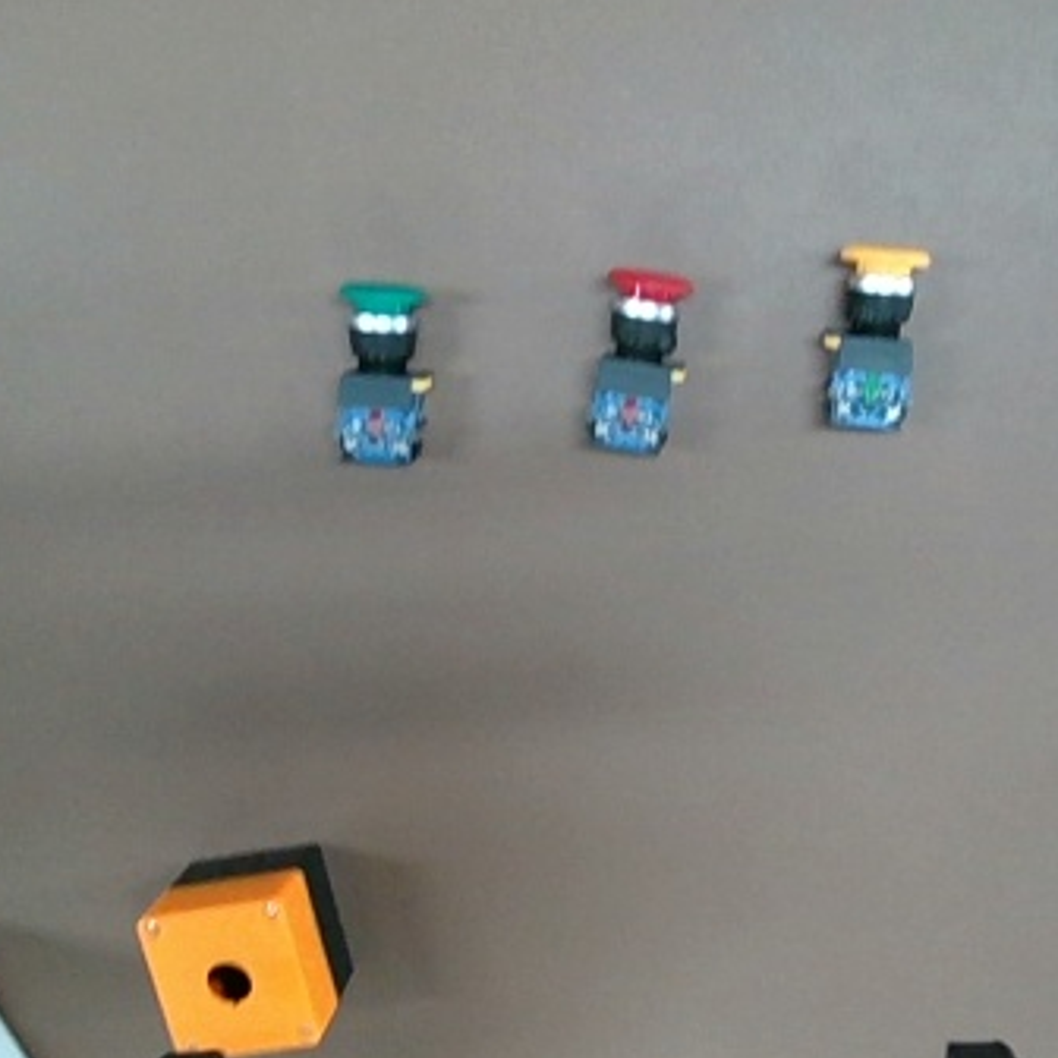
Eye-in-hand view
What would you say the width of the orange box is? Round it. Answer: 9 cm.
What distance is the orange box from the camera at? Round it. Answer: 57 cm.
